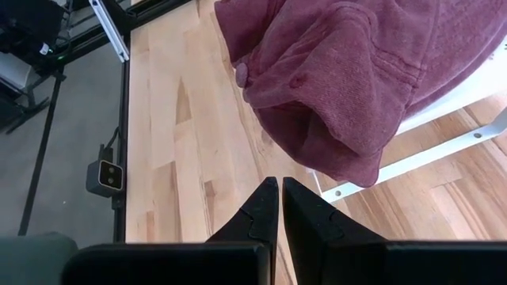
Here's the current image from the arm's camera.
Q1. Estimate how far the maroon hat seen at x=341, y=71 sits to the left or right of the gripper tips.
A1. Right: 2.8 cm

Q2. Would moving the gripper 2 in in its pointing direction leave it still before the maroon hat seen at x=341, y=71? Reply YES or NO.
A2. NO

